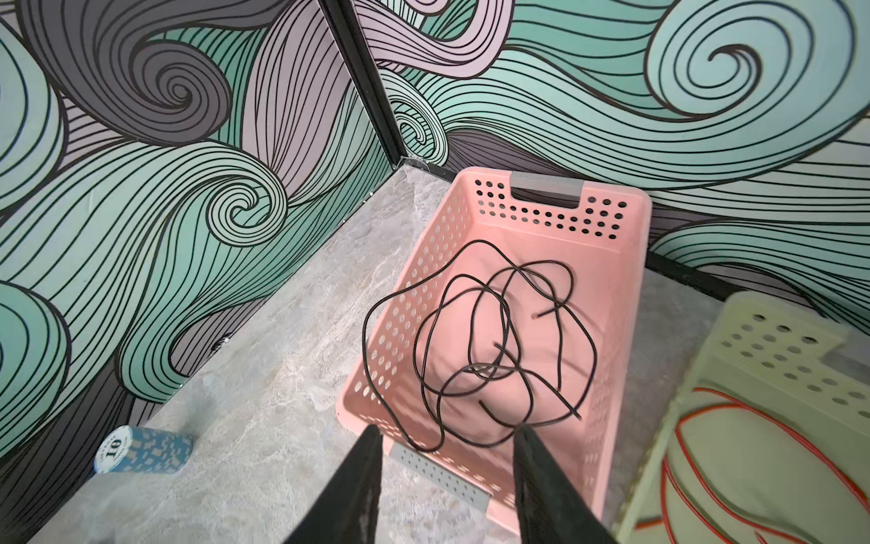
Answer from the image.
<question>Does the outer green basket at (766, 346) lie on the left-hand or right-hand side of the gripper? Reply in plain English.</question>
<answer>From the hand's current position, the outer green basket at (766, 346) is to the right.</answer>
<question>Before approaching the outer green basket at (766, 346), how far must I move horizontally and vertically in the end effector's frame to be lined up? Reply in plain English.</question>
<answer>The sideways and vertical offset from the gripper's axis to the outer green basket at (766, 346) is 261 mm to the right and 77 mm down.</answer>
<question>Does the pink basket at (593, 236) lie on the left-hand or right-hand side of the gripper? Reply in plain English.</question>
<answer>From the hand's current position, the pink basket at (593, 236) is to the right.</answer>
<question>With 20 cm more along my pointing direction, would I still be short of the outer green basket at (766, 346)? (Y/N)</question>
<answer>N.</answer>
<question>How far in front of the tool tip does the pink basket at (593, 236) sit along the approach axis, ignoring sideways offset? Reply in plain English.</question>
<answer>To be level with the pink basket at (593, 236), the gripper must still advance 276 mm.</answer>
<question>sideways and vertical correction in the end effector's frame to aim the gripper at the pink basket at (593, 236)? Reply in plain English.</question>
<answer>The alignment correction needed for the pink basket at (593, 236) in the tool frame is 178 mm to the right and 45 mm down.</answer>
